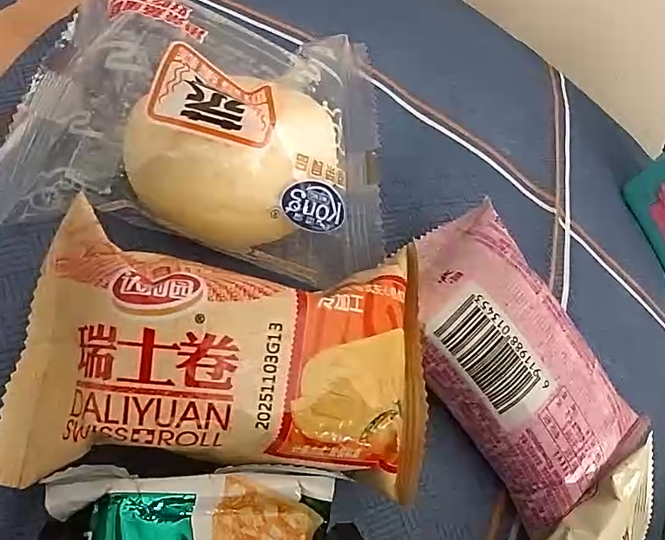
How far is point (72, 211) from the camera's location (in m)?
0.11

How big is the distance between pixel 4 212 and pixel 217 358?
80mm

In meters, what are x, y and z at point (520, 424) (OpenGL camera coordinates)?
(0.055, -0.040, -0.142)

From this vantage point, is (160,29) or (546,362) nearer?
(160,29)

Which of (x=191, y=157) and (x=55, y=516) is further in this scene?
(x=191, y=157)

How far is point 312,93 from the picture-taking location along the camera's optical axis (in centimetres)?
13.9

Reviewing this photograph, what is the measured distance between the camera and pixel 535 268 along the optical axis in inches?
8.13

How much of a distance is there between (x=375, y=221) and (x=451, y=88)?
0.13m

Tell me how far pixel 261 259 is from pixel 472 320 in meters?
0.06

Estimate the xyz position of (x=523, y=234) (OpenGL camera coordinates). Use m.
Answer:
(0.080, 0.018, -0.213)

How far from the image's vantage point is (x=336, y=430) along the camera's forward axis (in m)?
0.11

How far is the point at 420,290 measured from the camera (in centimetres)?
15.1

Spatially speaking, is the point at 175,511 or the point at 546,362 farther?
the point at 546,362

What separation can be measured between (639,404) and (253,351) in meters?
0.20

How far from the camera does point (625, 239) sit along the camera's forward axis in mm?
264

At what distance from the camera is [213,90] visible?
12.0 cm

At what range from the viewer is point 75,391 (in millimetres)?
91

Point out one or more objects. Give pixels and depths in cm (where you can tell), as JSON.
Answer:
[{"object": "clear bun packet", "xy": [198, 141]}, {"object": "pink bar", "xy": [519, 367], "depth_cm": 14.4}, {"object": "orange Swiss roll packet", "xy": [215, 378], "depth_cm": 9.6}]
